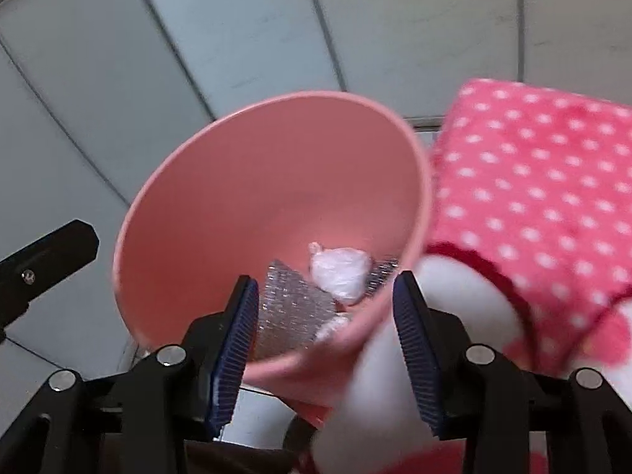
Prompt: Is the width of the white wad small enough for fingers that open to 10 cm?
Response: Yes

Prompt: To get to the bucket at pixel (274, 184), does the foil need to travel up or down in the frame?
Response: Up

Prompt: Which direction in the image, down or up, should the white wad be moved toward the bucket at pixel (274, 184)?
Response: Up

